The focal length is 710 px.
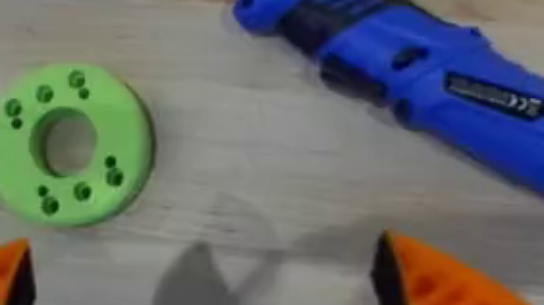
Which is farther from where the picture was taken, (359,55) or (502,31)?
(502,31)

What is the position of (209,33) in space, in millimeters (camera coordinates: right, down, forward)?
(-35, -65, 396)

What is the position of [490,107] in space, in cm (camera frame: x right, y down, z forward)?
(9.9, -2.0, 34.1)

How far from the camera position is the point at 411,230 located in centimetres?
37.4

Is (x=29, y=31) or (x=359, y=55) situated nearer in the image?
(x=359, y=55)

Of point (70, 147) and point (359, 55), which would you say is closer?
point (359, 55)

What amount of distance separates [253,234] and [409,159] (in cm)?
9.0

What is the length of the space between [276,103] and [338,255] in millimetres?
88

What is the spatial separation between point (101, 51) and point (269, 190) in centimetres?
12.3

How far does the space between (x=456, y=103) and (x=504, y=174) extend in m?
0.06

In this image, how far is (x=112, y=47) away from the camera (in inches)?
15.61

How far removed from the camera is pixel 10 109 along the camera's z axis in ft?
1.24

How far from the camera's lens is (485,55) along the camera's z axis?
1.150 feet

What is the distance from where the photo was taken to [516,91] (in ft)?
1.12

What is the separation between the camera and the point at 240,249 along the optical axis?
1.231 ft

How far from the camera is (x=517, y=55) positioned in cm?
38.7

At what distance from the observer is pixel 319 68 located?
373 millimetres

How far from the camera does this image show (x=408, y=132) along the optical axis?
1.255ft

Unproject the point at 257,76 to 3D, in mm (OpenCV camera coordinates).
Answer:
(-9, -41, 391)

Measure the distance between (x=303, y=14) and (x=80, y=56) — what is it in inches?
5.11

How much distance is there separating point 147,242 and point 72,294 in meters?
0.05
